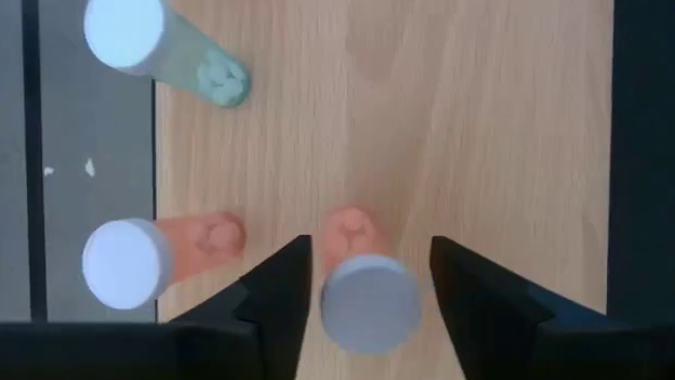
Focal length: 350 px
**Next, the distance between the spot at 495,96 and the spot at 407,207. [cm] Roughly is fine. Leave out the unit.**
6

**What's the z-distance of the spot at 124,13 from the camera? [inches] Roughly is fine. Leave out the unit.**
4

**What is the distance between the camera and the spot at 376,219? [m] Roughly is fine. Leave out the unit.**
0.15

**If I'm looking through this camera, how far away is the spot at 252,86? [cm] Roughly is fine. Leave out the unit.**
16

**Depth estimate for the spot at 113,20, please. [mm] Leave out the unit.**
104

